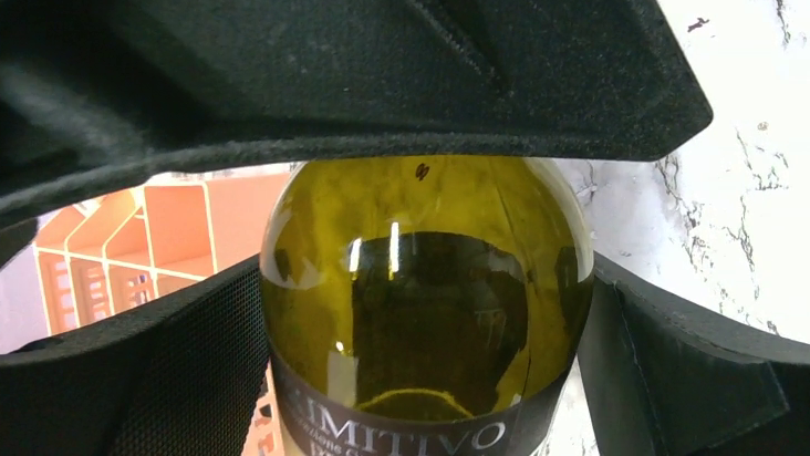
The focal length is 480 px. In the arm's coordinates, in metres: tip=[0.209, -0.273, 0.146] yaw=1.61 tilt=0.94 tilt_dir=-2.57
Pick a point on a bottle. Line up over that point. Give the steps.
Bottle: at (425, 257)
Going straight down, the gripper lands at: (572, 210)
Gap right in the picture: about 0.040 m (measured parallel to the ground, though from here the point appears left of the landing spot)
Gap up in the picture: about 0.015 m (measured parallel to the ground, though from here the point appears below the landing spot)
Picture right, in the arm's axes = (cos(yaw), sin(yaw)) = (cos(1.61), sin(1.61)) = (-0.039, 0.999)
Picture up, in the arm's axes = (-sin(yaw), cos(yaw)) = (-0.999, -0.039)
Move = gap right * picture right + gap up * picture up = 0.040 * (-0.039, 0.999) + 0.015 * (-0.999, -0.039) = (-0.017, 0.039) m
Target = tip + move = (0.209, -0.273) + (-0.017, 0.039) = (0.192, -0.234) m
Distance to move = sqrt((-0.017)^2 + 0.039^2) = 0.043 m
Already lined up (within 0.02 m)? 0.043 >= 0.02, so no
